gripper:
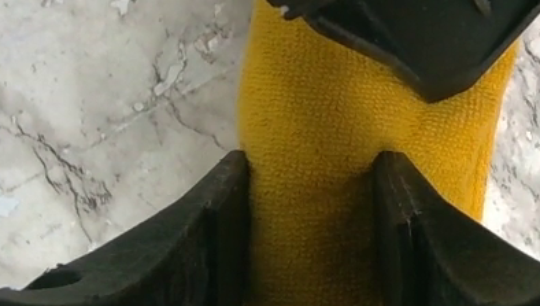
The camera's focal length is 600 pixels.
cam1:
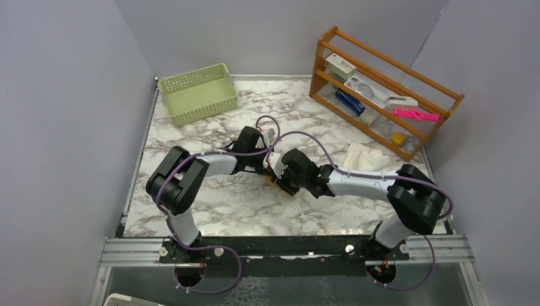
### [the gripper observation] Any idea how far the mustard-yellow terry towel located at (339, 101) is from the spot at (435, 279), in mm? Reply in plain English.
I get 69 mm.

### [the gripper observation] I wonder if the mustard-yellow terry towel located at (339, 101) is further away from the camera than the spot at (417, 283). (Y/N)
Y

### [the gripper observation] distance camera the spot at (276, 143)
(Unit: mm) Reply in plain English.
I'd estimate 140 mm.

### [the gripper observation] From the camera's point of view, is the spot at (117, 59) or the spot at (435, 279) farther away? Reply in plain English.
My answer is the spot at (117, 59).

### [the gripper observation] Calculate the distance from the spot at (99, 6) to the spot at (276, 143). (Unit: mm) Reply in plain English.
It comes to 66 mm.

